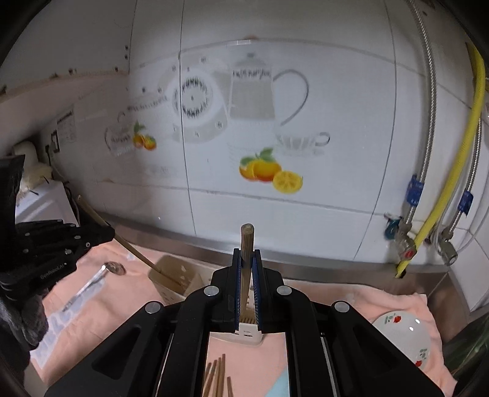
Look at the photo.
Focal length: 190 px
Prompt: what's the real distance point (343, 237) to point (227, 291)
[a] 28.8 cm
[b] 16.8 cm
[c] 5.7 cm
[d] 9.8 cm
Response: a

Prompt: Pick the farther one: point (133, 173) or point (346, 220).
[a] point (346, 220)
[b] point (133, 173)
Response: b

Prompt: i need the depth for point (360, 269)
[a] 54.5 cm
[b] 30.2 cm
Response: b

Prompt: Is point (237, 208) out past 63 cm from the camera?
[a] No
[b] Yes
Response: a

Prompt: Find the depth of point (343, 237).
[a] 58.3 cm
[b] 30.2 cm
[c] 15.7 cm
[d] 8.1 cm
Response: b

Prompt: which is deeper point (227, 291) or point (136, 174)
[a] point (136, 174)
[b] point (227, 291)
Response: a

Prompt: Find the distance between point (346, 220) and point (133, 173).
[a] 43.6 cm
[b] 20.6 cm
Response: a

